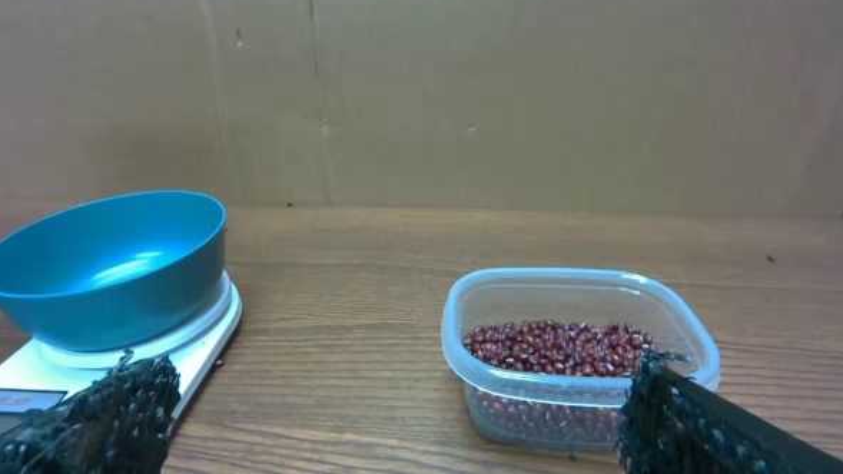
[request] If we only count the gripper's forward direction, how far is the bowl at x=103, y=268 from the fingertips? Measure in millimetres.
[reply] About 280 millimetres.
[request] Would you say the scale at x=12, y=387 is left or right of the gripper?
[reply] Left.
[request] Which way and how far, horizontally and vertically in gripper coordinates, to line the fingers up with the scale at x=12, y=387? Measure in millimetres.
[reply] Left 278 millimetres; down 174 millimetres.
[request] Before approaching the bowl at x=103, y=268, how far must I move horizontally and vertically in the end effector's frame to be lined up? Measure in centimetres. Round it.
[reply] Left 27 centimetres; down 14 centimetres.
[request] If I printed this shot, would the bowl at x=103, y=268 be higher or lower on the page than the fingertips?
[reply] Higher.
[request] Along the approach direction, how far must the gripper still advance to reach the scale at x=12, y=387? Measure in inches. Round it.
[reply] About 7 inches.
